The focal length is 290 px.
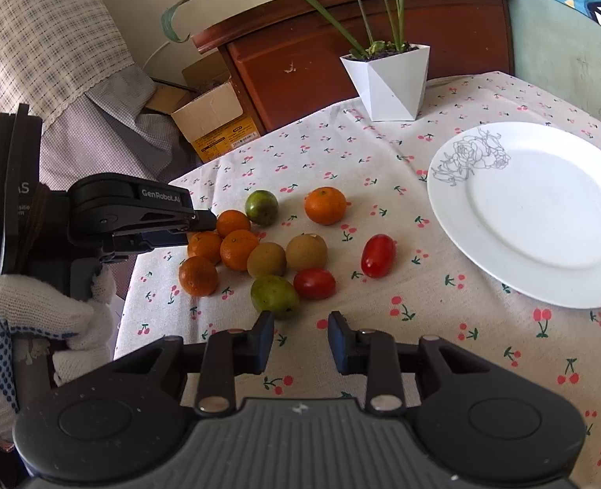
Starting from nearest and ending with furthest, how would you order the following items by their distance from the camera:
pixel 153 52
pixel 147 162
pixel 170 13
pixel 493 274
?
pixel 493 274
pixel 170 13
pixel 147 162
pixel 153 52

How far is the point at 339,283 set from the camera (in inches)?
7.50

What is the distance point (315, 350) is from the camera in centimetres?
16.4

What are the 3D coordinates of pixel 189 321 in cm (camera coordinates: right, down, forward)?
(-8.5, 5.8, 20.7)

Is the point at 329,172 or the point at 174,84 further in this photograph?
the point at 174,84

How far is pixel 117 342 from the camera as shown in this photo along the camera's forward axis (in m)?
0.216

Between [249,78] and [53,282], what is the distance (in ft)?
1.084

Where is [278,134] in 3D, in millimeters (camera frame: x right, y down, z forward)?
(-30, -150, 380)

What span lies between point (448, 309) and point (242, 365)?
12.1cm

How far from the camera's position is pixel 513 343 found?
0.122 meters

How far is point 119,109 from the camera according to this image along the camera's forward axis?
0.383 meters

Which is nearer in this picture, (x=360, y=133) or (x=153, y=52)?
(x=360, y=133)

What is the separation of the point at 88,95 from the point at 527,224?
1.929 feet

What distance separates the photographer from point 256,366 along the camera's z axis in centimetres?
9.0

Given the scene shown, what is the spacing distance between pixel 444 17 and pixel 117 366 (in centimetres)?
49.1

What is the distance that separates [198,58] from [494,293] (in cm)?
80.0

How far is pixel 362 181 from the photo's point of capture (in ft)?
0.836

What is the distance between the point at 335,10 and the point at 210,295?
1.152ft

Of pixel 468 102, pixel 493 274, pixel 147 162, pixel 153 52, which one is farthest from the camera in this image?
pixel 153 52

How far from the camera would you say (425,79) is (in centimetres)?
27.7

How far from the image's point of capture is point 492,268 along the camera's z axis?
0.141 metres

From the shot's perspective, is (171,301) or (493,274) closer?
(493,274)

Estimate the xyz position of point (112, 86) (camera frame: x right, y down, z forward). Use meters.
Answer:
(-0.332, -0.281, 0.381)
